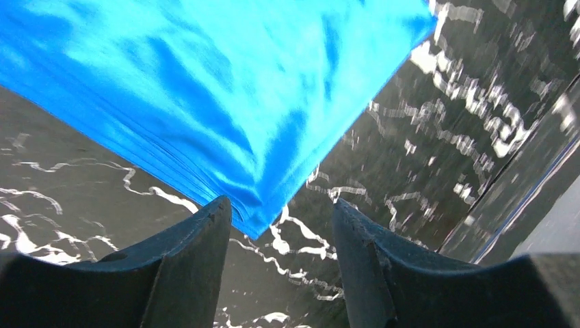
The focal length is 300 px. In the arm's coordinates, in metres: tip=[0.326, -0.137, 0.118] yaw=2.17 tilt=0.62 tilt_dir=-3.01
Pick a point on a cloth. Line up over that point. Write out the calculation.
Cloth: at (220, 88)
Going straight down, the gripper lands at: (242, 149)
Gap right in the image: about -0.015 m
Gap up in the image: about 0.049 m
Image right, in the arm's axes = (cos(yaw), sin(yaw)) = (cos(2.17), sin(2.17)) = (-0.564, 0.826)
Image up, in the arm's axes = (-sin(yaw), cos(yaw)) = (-0.826, -0.564)
Move = gap right * image right + gap up * image up = -0.015 * (-0.564, 0.826) + 0.049 * (-0.826, -0.564) = (-0.032, -0.040) m
Target = tip + move = (0.326, -0.137) + (-0.032, -0.040) = (0.294, -0.177) m
Distance to move = sqrt((-0.032)^2 + (-0.040)^2) = 0.051 m
Lined up to begin with (within 0.02 m)? 0.051 >= 0.02, so no
